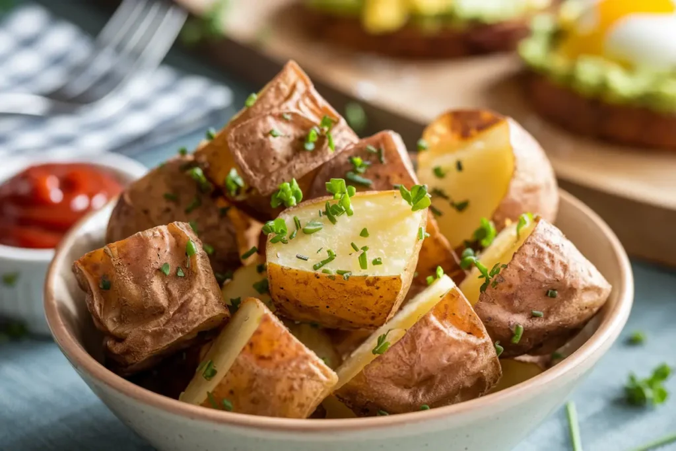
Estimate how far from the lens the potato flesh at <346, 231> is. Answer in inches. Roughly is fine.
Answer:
13 in
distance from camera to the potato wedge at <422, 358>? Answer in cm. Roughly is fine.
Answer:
32 cm
